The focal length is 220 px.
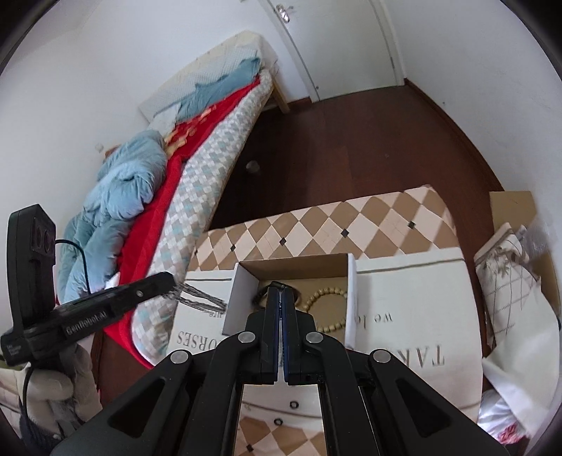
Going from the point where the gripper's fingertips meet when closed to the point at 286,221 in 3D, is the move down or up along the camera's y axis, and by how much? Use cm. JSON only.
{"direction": "up", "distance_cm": 7.1}

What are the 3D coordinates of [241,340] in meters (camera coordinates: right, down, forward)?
(-0.015, 0.039, 0.076)

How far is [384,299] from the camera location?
0.278 meters

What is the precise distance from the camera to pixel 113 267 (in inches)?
23.68

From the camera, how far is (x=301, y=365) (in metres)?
0.069

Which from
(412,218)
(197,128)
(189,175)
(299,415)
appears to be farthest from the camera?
(197,128)

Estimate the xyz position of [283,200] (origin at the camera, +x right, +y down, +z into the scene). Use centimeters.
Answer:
(2.5, -20.0, 115.1)

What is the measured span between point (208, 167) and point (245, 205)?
52.7cm

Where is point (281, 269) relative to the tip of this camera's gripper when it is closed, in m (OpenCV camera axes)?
(0.002, 0.012, 0.204)

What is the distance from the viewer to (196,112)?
1.467 m

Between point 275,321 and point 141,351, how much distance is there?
0.557 metres

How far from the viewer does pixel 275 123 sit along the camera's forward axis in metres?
1.781

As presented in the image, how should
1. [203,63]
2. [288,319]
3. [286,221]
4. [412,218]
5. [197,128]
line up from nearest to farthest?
1. [288,319]
2. [412,218]
3. [286,221]
4. [197,128]
5. [203,63]

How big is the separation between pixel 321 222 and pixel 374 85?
6.299 feet

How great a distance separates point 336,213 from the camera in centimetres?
39.7

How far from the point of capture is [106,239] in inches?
23.81

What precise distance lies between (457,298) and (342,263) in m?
0.187

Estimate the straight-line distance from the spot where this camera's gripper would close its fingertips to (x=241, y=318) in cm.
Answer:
22.1

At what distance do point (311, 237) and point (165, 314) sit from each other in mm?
415

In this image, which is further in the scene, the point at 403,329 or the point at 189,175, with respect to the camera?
the point at 189,175

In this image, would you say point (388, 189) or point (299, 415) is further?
point (388, 189)

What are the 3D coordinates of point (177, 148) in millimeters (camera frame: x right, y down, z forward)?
(-583, -518, 1072)

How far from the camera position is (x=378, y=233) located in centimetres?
33.7

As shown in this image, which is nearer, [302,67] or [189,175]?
[189,175]

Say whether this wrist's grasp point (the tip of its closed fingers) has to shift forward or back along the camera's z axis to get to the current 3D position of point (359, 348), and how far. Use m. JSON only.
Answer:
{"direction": "forward", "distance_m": 0.127}

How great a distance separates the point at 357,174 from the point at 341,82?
1.200 meters

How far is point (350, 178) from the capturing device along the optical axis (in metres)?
1.041
